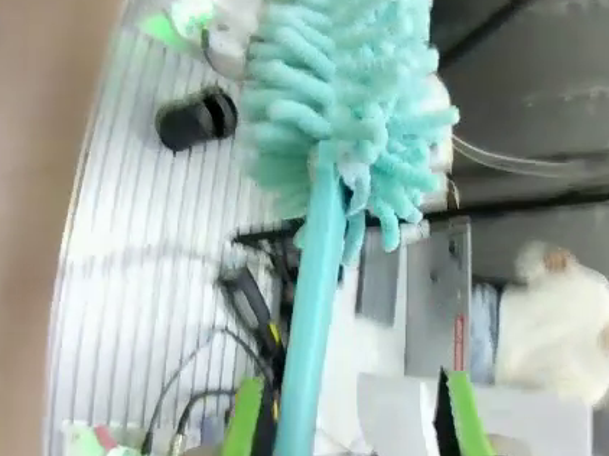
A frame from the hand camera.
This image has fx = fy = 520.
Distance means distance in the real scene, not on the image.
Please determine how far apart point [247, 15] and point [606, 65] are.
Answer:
roughly 236.9cm
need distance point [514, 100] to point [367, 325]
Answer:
roughly 215.2cm
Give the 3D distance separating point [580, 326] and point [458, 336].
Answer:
roughly 83.8cm
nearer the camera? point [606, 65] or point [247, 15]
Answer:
point [247, 15]
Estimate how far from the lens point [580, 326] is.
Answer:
roughly 157.7cm
